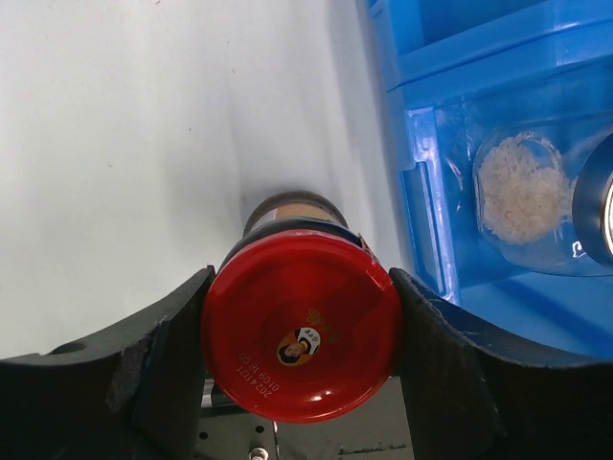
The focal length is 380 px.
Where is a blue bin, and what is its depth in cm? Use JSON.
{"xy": [471, 67], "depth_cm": 14.9}
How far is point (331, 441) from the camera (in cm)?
28.0
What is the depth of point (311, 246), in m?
0.110
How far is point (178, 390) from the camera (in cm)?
10.5
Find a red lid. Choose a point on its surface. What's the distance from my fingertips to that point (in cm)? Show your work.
Where the fingertips would meet: at (305, 277), depth ≈ 14.9 cm
Red lid: at (301, 330), depth ≈ 11.5 cm
Ahead = object depth − fingertip depth = 11.5 − 14.9 = -3.4 cm
Right of the fingertips ≈ -0.1 cm
Down from the fingertips ≈ 1.2 cm
Straight-line distance = √(ahead² + right² + down²) = √((-3.4)² + (-0.1)² + 1.2²) = 3.6 cm
